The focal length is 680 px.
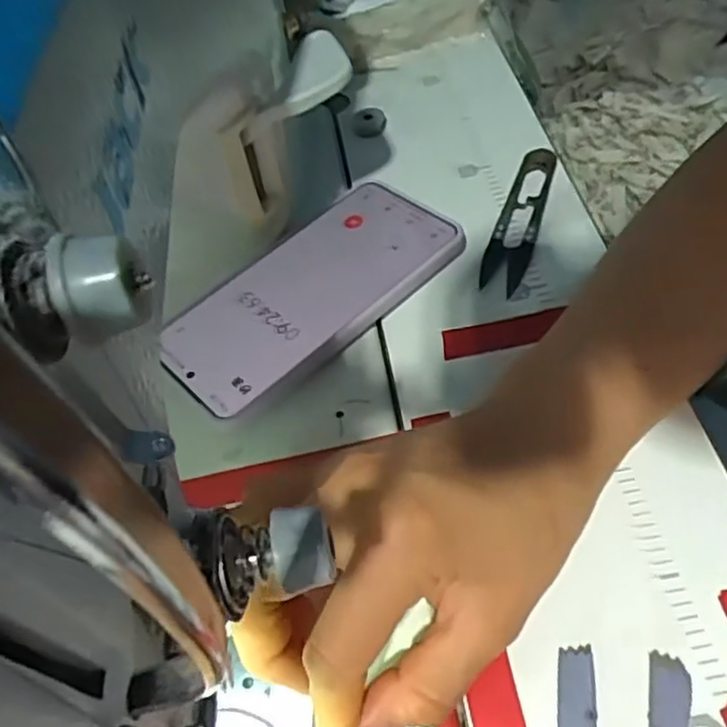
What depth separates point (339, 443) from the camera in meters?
0.301

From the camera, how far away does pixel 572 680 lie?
8.94 inches

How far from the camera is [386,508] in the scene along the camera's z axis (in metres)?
0.201

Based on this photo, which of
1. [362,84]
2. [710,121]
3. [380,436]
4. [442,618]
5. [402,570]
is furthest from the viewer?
[710,121]

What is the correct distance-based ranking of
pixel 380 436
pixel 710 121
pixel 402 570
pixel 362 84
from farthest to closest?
pixel 710 121
pixel 362 84
pixel 380 436
pixel 402 570

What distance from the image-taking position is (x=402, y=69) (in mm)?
469

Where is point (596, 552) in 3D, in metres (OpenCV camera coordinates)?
(0.087, 0.070, 0.254)

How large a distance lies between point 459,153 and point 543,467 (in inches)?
9.63

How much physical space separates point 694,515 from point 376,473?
12.9 centimetres

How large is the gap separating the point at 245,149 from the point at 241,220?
0.044 metres

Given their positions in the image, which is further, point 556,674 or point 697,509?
point 697,509

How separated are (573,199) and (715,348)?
0.427 ft

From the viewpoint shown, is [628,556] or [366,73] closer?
[628,556]

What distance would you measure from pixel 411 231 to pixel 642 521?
0.589ft

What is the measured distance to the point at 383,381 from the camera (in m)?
0.315

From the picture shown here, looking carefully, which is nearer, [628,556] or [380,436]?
[628,556]

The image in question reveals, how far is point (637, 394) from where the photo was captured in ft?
0.795

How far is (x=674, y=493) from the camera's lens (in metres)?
0.261

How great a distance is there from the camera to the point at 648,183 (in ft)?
2.599

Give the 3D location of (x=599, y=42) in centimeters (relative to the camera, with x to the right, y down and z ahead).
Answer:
(56.1, -76.3, 161.9)

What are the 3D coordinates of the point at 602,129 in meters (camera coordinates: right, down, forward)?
(0.295, -0.290, 0.843)

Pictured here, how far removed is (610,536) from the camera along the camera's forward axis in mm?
256

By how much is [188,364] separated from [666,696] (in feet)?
0.765
